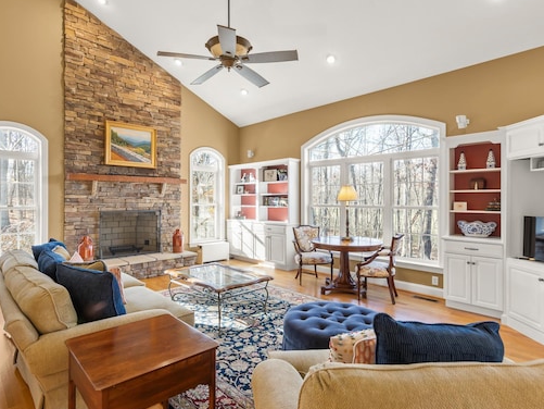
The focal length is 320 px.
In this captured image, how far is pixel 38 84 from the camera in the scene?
15.9 feet

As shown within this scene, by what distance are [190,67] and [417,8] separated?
3928 mm

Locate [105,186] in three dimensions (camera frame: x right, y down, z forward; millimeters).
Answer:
(-2960, -320, 5569)

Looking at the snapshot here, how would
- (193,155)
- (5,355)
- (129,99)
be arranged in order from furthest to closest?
(193,155) → (129,99) → (5,355)

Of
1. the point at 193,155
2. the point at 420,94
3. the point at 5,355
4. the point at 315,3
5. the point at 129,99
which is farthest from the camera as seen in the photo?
the point at 193,155

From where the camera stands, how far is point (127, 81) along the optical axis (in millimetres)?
5793

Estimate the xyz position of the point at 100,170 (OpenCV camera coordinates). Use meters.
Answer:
(-3.02, -0.60, 5.51)

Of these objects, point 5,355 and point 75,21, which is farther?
point 75,21

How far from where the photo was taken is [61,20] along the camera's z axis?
503 cm

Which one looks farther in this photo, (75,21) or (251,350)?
(75,21)

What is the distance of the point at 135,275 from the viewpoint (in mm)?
5412

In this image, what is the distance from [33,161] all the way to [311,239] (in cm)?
469

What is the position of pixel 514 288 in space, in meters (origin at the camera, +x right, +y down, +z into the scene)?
(2.63, 0.92, 3.62)

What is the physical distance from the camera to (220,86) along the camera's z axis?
6.27 meters

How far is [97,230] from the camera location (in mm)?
5481

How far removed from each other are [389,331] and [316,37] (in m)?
4.38

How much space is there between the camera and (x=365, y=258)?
192 inches

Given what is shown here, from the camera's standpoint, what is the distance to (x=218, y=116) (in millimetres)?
7327

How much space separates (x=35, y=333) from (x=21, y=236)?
4032 mm

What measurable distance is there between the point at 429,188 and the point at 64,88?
596 centimetres

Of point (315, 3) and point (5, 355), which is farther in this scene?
point (315, 3)

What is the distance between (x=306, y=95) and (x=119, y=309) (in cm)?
491

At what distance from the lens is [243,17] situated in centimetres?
442
